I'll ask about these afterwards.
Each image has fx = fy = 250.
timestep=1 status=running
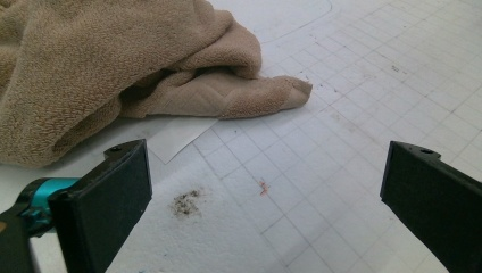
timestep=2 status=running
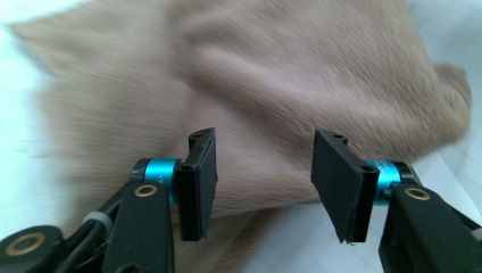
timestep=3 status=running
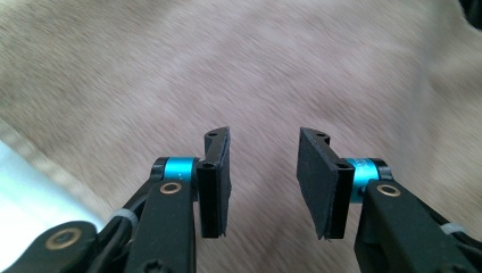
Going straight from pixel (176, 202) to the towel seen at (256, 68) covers 132 mm.
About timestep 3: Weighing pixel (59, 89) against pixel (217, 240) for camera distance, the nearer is pixel (217, 240).
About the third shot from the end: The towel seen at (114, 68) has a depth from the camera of 165 mm.
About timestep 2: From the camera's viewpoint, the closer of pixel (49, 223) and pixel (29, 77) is pixel (49, 223).
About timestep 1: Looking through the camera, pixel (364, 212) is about 169 mm away.
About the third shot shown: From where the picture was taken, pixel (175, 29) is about 195 mm away.
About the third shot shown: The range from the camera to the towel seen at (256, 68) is 175 mm.
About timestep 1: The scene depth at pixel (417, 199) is 82 mm.
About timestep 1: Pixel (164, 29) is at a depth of 182 mm.
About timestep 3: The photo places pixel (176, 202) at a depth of 64 mm.
